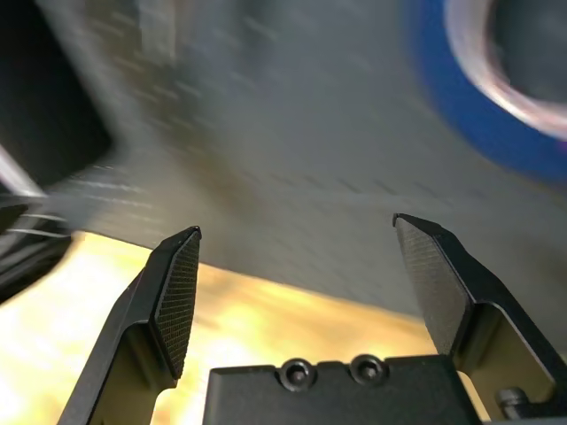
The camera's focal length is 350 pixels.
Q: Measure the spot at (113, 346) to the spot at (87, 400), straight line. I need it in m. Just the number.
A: 0.012
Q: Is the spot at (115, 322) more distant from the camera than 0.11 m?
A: No
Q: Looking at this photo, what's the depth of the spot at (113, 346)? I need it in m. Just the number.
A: 0.074
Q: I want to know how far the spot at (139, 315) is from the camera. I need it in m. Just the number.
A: 0.082
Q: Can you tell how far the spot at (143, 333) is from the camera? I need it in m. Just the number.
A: 0.082
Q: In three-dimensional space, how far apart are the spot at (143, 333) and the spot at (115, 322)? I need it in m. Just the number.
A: 0.007
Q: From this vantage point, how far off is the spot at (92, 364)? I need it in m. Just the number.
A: 0.071
